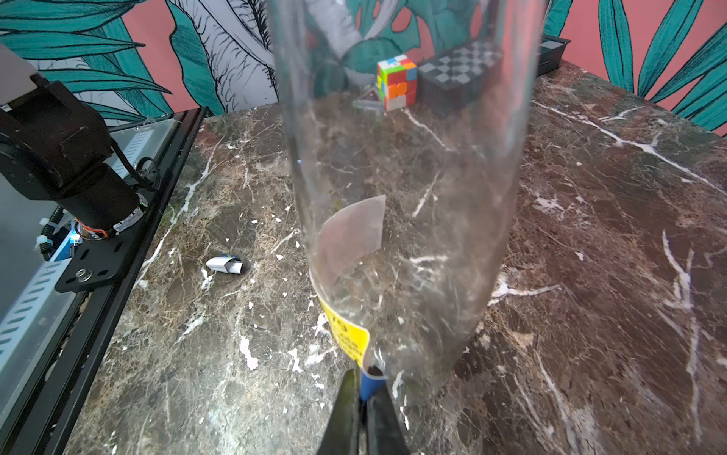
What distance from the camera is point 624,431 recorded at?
0.522 feet

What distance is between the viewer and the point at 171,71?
49.6 centimetres

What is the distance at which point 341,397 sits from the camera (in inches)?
2.96

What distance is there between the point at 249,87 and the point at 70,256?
0.407 metres

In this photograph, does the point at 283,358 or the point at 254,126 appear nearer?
the point at 283,358

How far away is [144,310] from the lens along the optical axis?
258mm

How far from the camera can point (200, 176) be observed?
0.392m

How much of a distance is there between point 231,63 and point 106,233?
0.375 m

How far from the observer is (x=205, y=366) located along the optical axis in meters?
0.217

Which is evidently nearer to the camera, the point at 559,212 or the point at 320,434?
the point at 320,434

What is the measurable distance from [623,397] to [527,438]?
72 mm

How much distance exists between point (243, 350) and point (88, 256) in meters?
0.241

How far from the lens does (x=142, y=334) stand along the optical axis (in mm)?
242

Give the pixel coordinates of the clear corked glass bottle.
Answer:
(400,157)

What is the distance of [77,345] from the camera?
24.3 centimetres

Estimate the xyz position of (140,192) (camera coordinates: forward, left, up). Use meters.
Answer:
(0.358, 0.309, 0.054)

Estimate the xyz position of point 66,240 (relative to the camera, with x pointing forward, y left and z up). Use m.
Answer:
(0.338, 0.391, -0.007)

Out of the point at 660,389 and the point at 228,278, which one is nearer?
the point at 660,389
